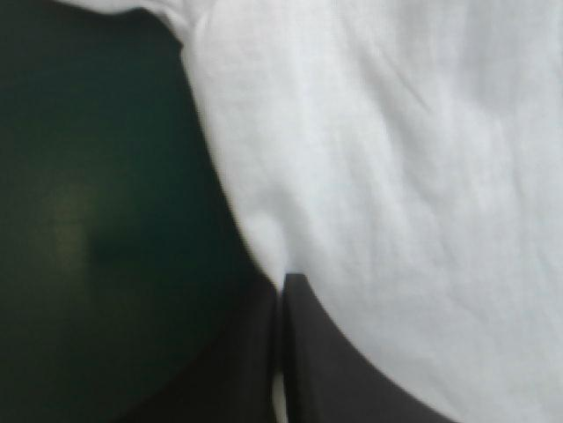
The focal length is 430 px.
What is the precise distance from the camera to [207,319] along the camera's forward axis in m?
0.112

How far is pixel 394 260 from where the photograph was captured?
0.376ft

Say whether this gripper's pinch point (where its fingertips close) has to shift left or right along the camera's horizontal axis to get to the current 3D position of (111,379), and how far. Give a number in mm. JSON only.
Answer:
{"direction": "left", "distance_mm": 45}

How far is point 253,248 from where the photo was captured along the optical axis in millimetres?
109

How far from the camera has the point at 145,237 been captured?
106 millimetres

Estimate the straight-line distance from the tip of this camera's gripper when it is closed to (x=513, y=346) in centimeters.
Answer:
6.4

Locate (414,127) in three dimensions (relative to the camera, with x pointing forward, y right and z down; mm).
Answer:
(110, 34, -16)

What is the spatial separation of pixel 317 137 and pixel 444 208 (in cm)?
3.8

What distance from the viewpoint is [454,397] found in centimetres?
12.4

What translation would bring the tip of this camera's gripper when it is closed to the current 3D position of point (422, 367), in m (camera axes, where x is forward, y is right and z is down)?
(0.001, 0.038, 0.017)

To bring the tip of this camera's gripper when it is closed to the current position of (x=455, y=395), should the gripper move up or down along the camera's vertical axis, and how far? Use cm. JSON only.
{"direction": "down", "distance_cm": 2.6}

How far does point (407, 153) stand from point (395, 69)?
21mm

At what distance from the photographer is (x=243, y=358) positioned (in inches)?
3.01

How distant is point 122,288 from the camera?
10.9 centimetres

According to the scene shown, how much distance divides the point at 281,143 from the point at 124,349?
2.61 inches

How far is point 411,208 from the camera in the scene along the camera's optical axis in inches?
4.46

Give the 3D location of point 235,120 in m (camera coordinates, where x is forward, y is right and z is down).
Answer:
(0.103, -0.010, -0.016)

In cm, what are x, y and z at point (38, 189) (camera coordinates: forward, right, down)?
(10.1, -5.5, 0.0)

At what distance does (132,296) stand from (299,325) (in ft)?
0.150

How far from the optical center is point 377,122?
0.360 feet

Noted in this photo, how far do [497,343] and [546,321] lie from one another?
1.4 cm

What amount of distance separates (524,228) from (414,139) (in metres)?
0.038
